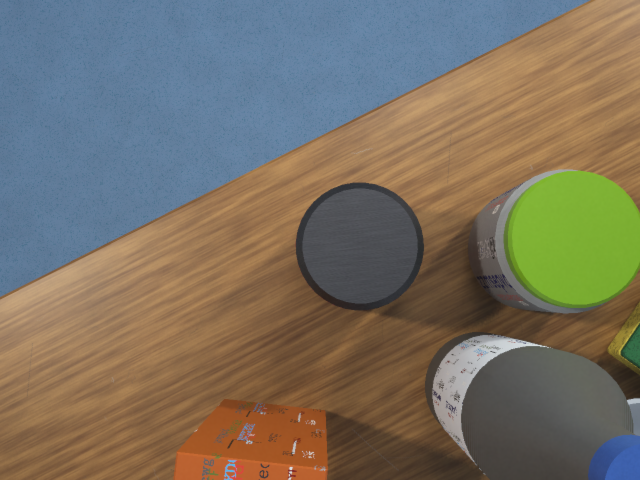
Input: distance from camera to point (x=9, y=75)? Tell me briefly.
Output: Seen from the camera, point (x=9, y=75) lies at a depth of 57.2 inches.
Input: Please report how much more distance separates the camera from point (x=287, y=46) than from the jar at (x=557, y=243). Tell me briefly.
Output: Point (x=287, y=46) sits deeper in the scene than the jar at (x=557, y=243), by 38.8 inches.
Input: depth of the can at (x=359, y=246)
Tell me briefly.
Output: Measured from the camera, the can at (x=359, y=246) is 18.8 inches away.
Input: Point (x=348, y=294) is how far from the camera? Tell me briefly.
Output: The camera sees point (x=348, y=294) at a depth of 18.8 inches.
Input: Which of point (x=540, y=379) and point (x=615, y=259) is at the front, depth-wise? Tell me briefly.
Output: For point (x=540, y=379) versus point (x=615, y=259), closer to the camera is point (x=540, y=379).
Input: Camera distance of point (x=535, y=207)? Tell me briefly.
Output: The distance from the camera to point (x=535, y=207) is 18.6 inches.
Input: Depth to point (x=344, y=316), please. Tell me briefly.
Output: The camera is separated from point (x=344, y=316) by 23.0 inches.
